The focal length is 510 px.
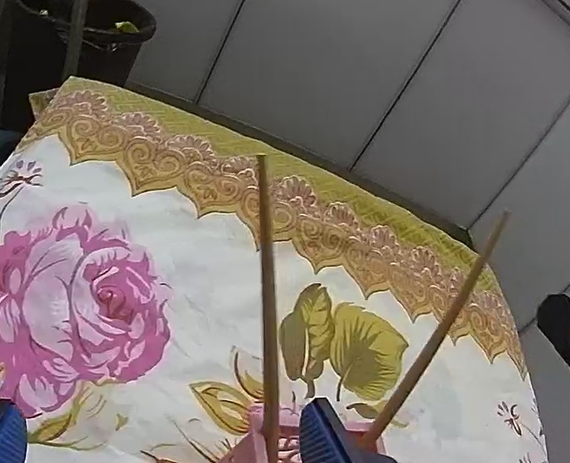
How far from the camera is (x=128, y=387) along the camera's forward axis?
296 mm

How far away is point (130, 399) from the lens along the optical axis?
0.953 feet

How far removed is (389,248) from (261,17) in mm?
630

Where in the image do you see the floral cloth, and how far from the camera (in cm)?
[83,320], 31.0 cm

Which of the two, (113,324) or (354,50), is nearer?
(113,324)

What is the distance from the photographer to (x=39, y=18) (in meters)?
0.667

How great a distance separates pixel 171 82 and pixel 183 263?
2.538 ft

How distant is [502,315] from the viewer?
0.616 meters

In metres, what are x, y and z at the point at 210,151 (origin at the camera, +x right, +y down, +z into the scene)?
(-0.074, -0.082, 0.520)

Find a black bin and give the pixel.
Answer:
(92,48)

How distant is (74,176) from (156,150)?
98 millimetres

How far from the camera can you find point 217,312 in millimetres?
378

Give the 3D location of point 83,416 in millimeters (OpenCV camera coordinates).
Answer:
(-114, 107, 266)

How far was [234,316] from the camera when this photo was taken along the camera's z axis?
1.258 ft

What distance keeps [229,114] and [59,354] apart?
0.905 meters

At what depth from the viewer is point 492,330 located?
57.2 cm

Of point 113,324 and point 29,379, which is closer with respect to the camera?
point 29,379

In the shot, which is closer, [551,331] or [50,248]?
[551,331]

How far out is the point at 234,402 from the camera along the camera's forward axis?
1.084 ft
